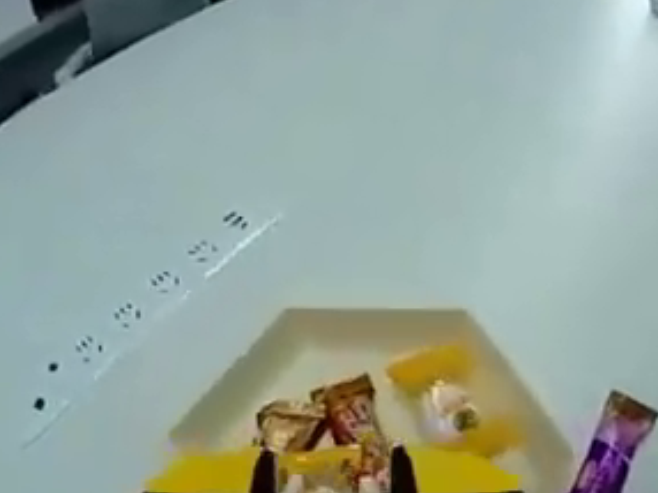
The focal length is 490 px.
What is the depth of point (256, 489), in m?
0.088
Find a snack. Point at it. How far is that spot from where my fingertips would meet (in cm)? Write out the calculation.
Where the fingertips would meet: pixel (315, 422), depth: about 12.4 cm
Snack: pixel (293, 425), depth: about 25.4 cm
Forward = object depth - fingertip depth = 25.4 - 12.4 = 13.0 cm
Right of the fingertips: about -1.5 cm
Down from the fingertips: about 5.5 cm
Total distance = sqrt(forward^2 + right^2 + down^2) = sqrt(13.0^2 + (-1.5)^2 + 5.5^2) = 14.2 cm
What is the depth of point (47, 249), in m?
0.427
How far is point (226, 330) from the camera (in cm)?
33.3
